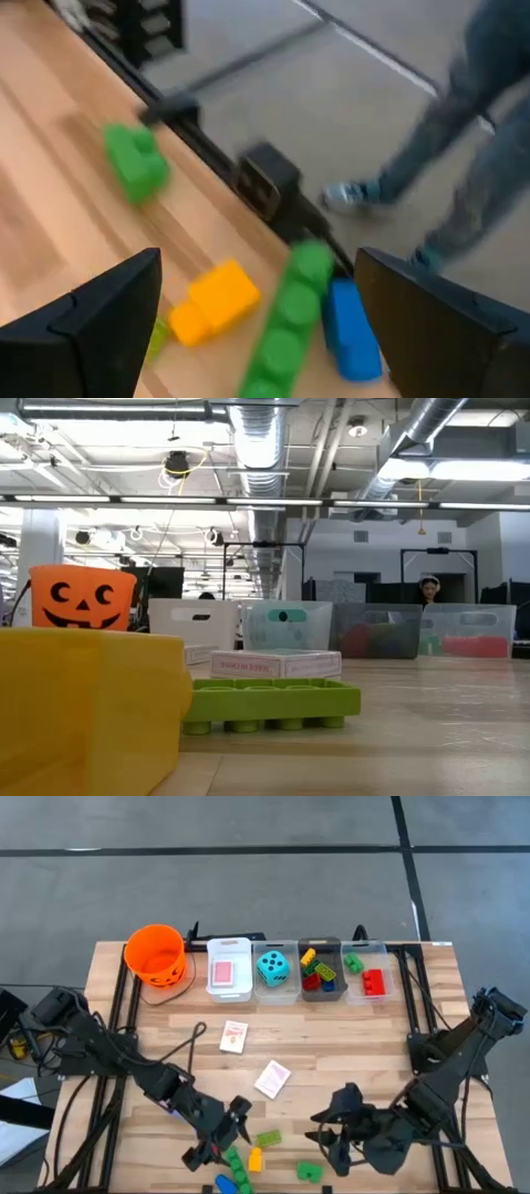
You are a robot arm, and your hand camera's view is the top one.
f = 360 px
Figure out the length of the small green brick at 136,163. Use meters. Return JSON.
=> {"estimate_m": 0.066}
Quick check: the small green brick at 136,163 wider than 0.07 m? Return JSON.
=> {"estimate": false}
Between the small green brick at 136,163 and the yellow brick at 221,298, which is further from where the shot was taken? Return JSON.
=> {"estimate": "small green brick"}
